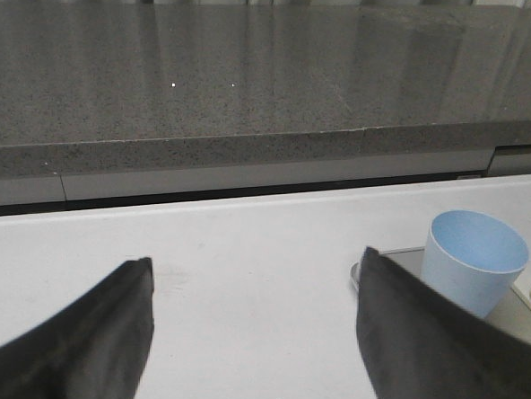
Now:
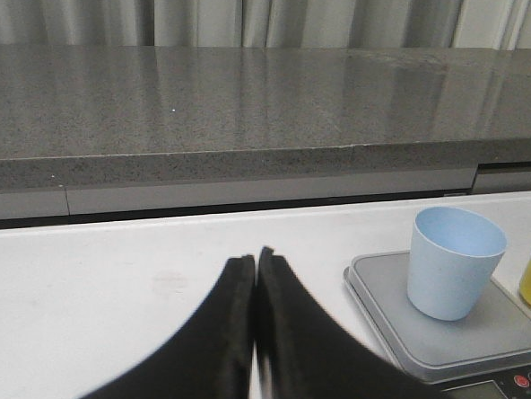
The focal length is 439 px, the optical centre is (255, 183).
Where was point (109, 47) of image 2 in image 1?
[105, 5]
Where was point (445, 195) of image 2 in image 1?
[459, 177]
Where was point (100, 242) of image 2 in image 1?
[98, 231]
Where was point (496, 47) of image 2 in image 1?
[520, 4]
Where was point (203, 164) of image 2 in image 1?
[204, 150]
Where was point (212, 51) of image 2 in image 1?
[214, 10]
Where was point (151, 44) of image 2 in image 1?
[150, 1]
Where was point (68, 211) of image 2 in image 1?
[63, 197]
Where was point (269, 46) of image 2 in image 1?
[276, 3]
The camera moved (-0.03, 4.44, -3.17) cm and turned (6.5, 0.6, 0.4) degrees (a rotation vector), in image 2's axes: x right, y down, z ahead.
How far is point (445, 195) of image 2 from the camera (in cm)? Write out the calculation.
Same point in image 1: (459, 177)
Lens distortion: small
With the camera's turn undone = (459, 177) rotated by (-6.5, -0.6, -0.4) degrees = (455, 225)
Shift in y = 225 − 195 = 30 px
Pixels from centre = 225 − 183 = 42 px
Depth = (focal length × move down − pixels from centre × move ahead) ÷ shift = (439 × 4.44 − 42 × (-3.17)) ÷ 30 = (1949.16 − (-133.14)) ÷ 30 = 2082.3 ÷ 30 = 69.4 cm
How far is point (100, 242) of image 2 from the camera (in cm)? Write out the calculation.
Same point in image 1: (98, 231)
Lens distortion: small
With the camera's turn undone = (98, 231) rotated by (-6.5, -0.6, -0.4) degrees = (90, 284)
Shift in y = 284 − 242 = 42 px
Pixels from centre = 284 − 183 = 101 px
Depth = (focal length × move down − pixels from centre × move ahead) ÷ shift = (439 × 4.44 − 101 × (-3.17)) ÷ 42 = (1949.16 − (-320.17)) ÷ 42 = 2269.33 ÷ 42 = 54.0 cm
